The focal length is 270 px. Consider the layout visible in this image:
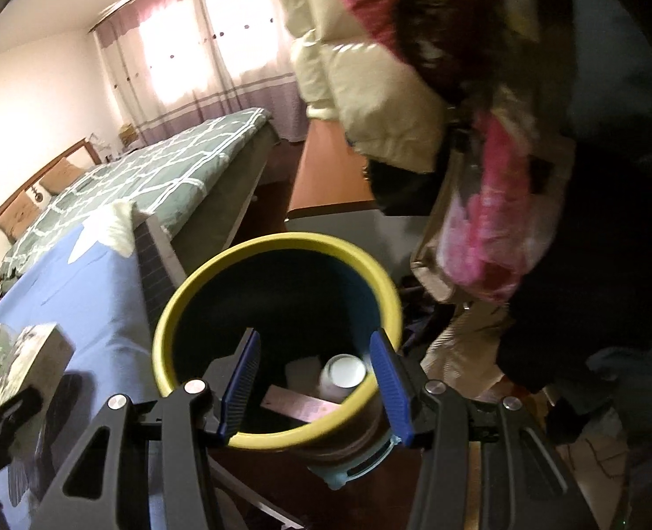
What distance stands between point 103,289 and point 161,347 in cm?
10.6

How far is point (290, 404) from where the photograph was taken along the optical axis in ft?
1.128

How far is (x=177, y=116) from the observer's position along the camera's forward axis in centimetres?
246.3

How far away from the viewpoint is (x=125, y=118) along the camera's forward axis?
235.9 cm

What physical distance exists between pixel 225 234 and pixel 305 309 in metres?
0.923

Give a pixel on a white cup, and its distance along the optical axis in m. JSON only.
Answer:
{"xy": [343, 370], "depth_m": 0.342}

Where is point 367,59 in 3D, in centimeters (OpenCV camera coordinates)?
(3.7, -17.1, 17.6)

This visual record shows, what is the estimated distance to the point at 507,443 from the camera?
4.7cm

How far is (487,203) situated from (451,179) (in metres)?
0.091

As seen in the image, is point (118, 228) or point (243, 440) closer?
point (243, 440)

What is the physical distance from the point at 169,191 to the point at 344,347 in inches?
33.92

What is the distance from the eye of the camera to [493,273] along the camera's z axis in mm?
173

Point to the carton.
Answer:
(30, 354)

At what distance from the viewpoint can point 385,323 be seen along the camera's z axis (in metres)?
0.213

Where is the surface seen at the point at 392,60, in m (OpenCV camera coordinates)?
(0.054, -0.161, 0.164)

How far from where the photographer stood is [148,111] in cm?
234.7

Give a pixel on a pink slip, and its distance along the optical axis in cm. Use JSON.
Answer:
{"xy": [304, 405], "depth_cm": 34.2}

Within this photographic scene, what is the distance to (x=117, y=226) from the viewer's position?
32.6 centimetres

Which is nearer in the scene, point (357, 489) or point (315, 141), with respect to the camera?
point (357, 489)

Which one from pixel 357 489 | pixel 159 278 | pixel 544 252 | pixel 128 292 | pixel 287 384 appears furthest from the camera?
pixel 357 489
